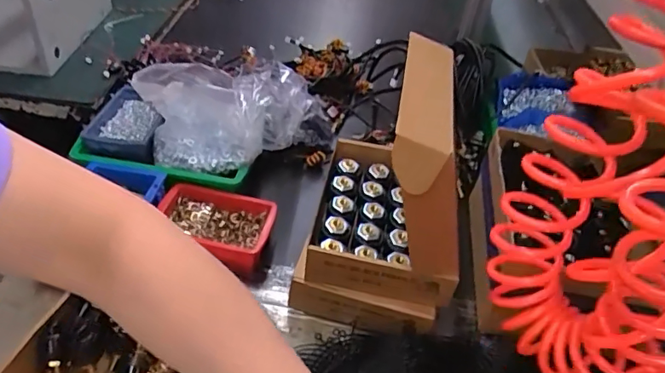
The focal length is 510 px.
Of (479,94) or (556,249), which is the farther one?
(479,94)

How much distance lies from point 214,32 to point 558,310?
3.084 ft

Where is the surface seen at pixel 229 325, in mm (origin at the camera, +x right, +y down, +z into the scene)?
(-63, 85, 312)

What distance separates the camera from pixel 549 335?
19.47 inches

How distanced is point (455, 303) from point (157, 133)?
18.58 inches

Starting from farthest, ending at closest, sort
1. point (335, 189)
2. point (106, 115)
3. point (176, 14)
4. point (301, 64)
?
point (176, 14), point (301, 64), point (106, 115), point (335, 189)

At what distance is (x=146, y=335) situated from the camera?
1.091 ft

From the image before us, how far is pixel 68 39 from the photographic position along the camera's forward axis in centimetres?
99.4

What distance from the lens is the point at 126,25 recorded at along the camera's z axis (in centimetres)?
119.1

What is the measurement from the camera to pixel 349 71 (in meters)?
1.03

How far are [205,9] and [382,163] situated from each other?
0.76 meters

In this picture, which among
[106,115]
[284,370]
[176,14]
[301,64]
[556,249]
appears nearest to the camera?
[284,370]

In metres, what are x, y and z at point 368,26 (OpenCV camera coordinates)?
(0.107, -0.470, 1.506)

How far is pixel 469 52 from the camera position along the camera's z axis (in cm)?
93.0

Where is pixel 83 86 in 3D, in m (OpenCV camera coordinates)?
(-0.468, -0.189, 0.964)

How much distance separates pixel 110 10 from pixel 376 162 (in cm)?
82.8

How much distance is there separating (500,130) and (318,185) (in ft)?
0.97

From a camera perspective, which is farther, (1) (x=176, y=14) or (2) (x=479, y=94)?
(1) (x=176, y=14)

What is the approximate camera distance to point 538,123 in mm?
870

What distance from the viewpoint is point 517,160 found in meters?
0.76

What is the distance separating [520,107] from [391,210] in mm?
404

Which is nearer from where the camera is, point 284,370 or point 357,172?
point 284,370

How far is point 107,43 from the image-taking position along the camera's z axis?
100.8cm
